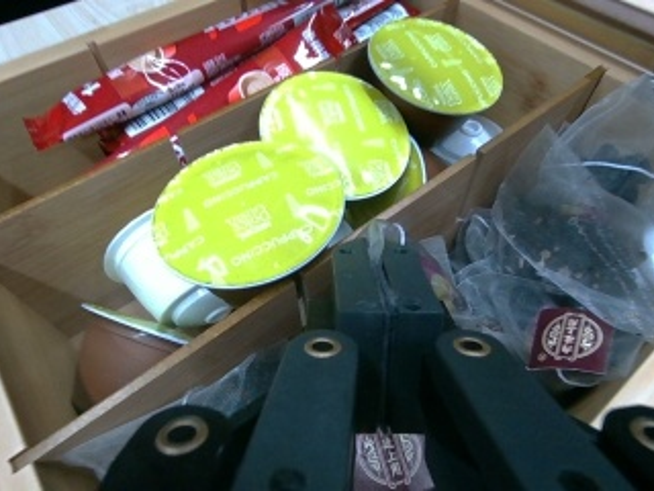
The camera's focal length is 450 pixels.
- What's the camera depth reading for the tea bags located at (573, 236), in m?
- about 0.128m
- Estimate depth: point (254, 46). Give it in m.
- about 0.173m
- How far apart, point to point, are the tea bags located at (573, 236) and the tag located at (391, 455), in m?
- about 0.085m
